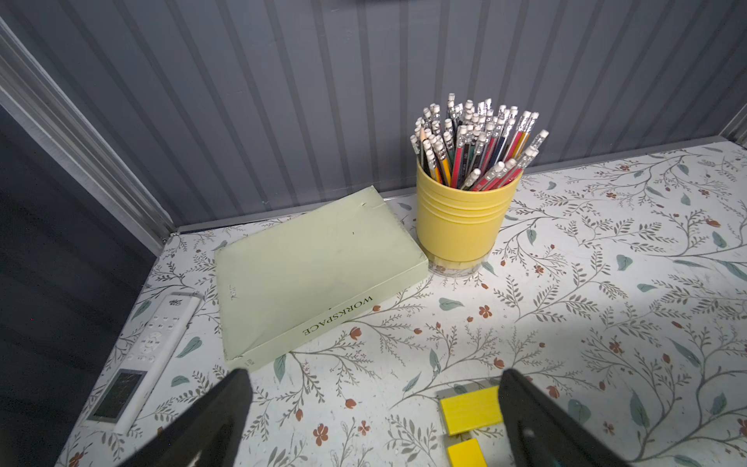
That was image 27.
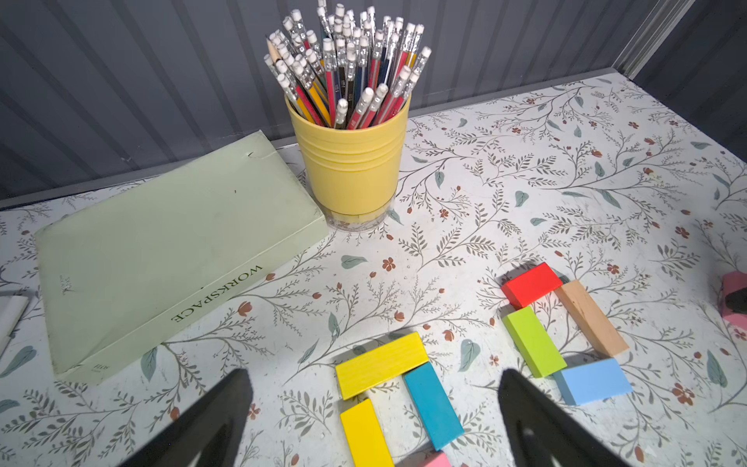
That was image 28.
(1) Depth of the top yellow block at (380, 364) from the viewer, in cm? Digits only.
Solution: 25.6
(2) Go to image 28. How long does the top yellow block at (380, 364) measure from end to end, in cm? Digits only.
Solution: 8.9
